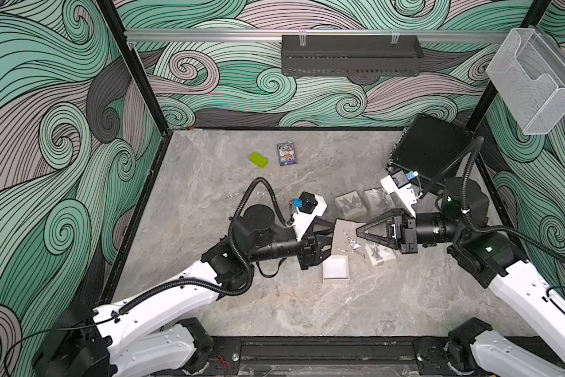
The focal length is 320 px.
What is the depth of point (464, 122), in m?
1.267
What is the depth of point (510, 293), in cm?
48.9
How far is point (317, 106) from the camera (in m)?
1.209
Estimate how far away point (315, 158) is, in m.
1.148
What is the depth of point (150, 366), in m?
0.543
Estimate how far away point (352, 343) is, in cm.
77.8
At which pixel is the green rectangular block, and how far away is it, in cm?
(256, 157), 112.0 cm
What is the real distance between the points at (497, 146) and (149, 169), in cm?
123.8
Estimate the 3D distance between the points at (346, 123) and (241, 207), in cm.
78.6
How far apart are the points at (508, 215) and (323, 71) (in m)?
0.765
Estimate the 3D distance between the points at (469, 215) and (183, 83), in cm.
98.0
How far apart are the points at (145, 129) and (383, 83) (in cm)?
86.5
